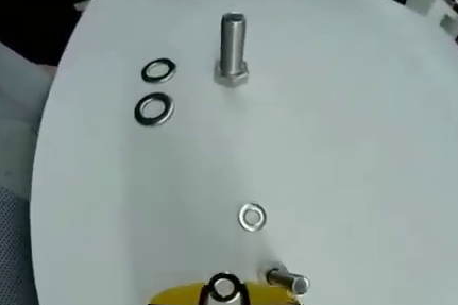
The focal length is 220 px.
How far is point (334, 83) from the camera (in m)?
0.20
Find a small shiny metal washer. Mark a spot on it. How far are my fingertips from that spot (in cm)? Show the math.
Where the fingertips would meet: at (232, 277), depth ~ 12.8 cm
Small shiny metal washer: at (250, 210), depth ~ 15.9 cm
Ahead = object depth - fingertip depth = 15.9 - 12.8 = 3.1 cm
Right of the fingertips ~ 1.5 cm
Down from the fingertips ~ -3.7 cm
Straight-line distance = sqrt(ahead**2 + right**2 + down**2) = sqrt(3.1**2 + 1.5**2 + (-3.7)**2) = 5.1 cm
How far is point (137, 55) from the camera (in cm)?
21.4
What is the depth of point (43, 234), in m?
0.16
